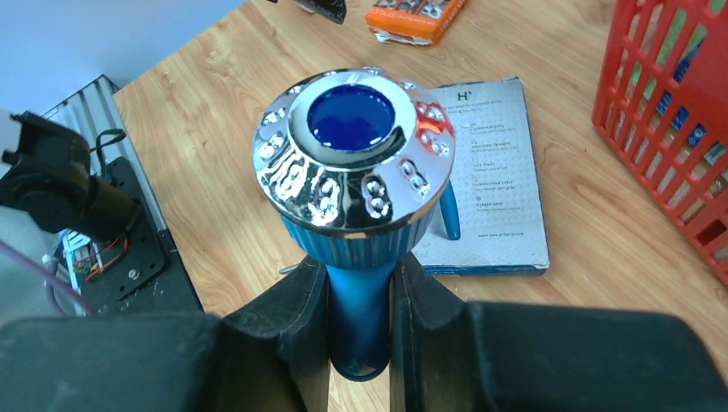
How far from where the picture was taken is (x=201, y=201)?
1.440 feet

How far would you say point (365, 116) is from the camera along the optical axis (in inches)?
2.68

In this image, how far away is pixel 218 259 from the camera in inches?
15.63

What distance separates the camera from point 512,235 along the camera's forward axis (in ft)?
0.97

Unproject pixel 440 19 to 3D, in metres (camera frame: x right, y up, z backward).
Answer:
(0.096, 0.220, -0.436)

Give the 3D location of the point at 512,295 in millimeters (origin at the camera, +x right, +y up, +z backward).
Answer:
(127, -77, -308)

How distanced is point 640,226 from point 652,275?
4.2 cm

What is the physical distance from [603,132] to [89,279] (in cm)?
56.1

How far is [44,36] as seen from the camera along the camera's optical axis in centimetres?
53.1

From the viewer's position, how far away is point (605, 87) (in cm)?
29.6

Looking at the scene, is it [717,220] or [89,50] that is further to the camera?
[89,50]

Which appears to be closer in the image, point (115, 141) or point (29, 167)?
point (29, 167)

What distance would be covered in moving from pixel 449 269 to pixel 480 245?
0.105 ft

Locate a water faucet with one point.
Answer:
(355,146)

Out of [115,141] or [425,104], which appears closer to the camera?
[425,104]

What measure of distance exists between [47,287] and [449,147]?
531mm

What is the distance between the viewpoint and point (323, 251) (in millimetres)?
68

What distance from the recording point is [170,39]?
2.041 feet
